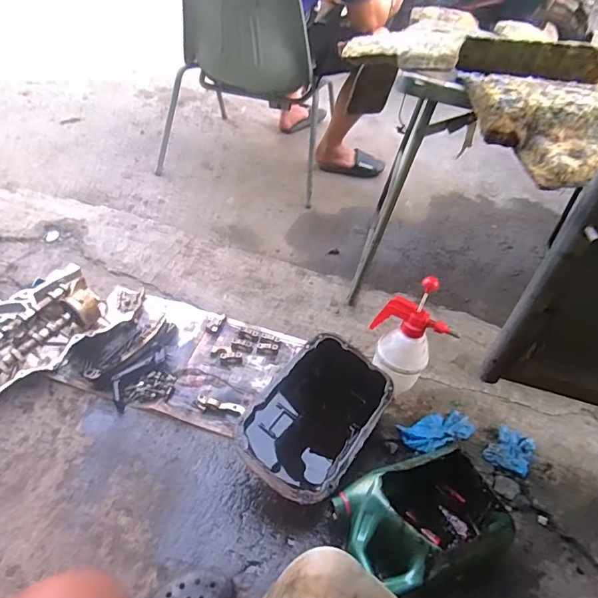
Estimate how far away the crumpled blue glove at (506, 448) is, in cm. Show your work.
Endpoints: (484, 449), (530, 470)
Actual size ≈ 11.3 cm
Size in the image = √((530 - 484)² + (470 - 449)²) = 51 px
Focal length ≈ 440 px
Depth = focal length × actual size / size in the image = 440 × 11.3 / 51 = 97.5 cm
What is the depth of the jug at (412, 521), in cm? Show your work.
Endpoints: (347, 551), (499, 498)
Actual size ≈ 29.0 cm
Size in the image = √((499 - 347)² + (551 - 498)²) = 161 px
Depth = focal length × actual size / size in the image = 440 × 29.0 / 161 = 79.3 cm
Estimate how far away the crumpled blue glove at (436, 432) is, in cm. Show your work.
Endpoints: (402, 442), (468, 418)
Actual size ≈ 15.8 cm
Size in the image = √((468 - 402)² + (442 - 418)²) = 70 px
Depth = focal length × actual size / size in the image = 440 × 15.8 / 70 = 99.3 cm
